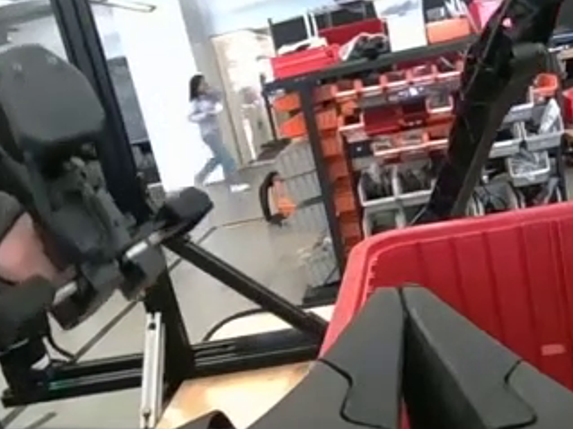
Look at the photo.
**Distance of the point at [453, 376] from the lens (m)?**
Around 0.068 meters.

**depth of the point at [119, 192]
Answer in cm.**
Around 76.4 centimeters.

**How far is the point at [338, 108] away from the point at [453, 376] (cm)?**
Around 252.6 centimeters.

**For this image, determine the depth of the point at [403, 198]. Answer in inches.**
Around 90.2 inches.

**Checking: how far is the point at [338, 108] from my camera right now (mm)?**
Around 2538 millimeters.

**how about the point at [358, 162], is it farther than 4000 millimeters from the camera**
No.

